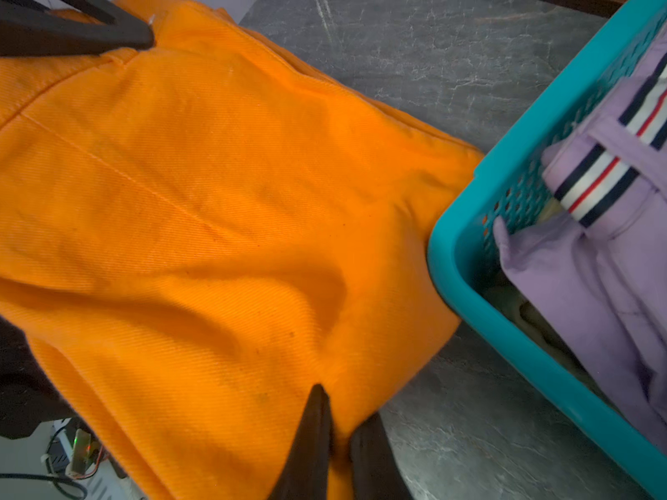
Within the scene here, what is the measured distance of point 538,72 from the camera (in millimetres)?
286

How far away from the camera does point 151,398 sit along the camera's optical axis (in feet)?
0.378

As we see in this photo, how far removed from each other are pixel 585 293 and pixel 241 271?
0.181 meters

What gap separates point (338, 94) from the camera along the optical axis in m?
0.184

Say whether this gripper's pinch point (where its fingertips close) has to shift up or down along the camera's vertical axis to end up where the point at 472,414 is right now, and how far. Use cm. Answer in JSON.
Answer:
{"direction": "down", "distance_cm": 6.5}

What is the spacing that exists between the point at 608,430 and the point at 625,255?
0.082m

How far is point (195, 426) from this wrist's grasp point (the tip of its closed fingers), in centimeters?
5.7

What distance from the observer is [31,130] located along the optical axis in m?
0.128

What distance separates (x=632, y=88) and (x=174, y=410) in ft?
0.835

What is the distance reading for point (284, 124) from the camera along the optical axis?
6.89 inches

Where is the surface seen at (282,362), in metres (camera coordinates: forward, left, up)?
(0.111, 0.020, -0.041)

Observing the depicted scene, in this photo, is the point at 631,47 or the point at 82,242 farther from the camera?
the point at 631,47

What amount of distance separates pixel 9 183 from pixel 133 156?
4.9 cm

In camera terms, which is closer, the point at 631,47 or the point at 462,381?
the point at 631,47

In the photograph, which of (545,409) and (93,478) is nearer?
(545,409)

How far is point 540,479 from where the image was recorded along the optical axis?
0.619ft

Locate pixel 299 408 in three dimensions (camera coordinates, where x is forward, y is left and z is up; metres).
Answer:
(0.100, 0.012, -0.052)

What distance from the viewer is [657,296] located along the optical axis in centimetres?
13.5

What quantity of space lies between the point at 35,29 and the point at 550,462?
0.356 m

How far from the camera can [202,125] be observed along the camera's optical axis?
156 millimetres

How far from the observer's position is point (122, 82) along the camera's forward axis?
14.4 cm

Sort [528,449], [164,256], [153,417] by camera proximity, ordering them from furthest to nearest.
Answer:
[528,449] → [164,256] → [153,417]

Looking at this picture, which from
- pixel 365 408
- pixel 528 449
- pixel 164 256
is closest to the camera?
pixel 365 408

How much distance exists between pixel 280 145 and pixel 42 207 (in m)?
0.116

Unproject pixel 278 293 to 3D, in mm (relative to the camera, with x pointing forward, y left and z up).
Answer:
(123, 24, -17)

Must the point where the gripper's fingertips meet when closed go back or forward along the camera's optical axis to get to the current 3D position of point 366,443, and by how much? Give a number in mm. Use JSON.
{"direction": "back", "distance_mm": 27}

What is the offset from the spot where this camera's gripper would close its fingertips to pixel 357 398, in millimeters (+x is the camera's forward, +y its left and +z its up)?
(-18, -6, 11)
